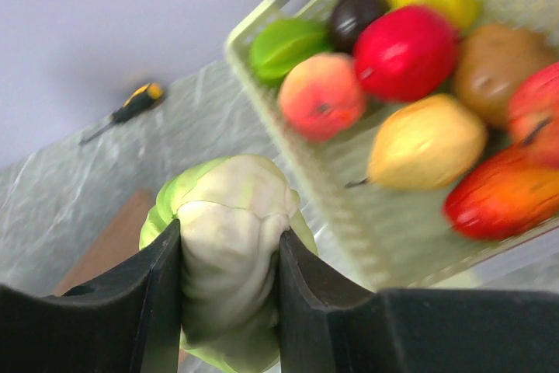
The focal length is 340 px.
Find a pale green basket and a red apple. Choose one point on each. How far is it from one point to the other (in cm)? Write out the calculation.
Pale green basket: pixel (404, 250), depth: about 29.7 cm
Red apple: pixel (539, 104), depth: about 19.2 cm
Offset across the image: about 10.9 cm
Depth offset = 29.7 - 19.2 = 10.5 cm
Straight-line distance = sqrt(offset across the image^2 + depth offset^2) = sqrt(10.9^2 + 10.5^2) = 15.1 cm
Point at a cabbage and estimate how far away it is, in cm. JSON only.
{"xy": [232, 201], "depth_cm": 12.1}
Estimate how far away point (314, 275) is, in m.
0.09
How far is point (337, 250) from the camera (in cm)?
33.0
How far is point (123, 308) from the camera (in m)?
0.06
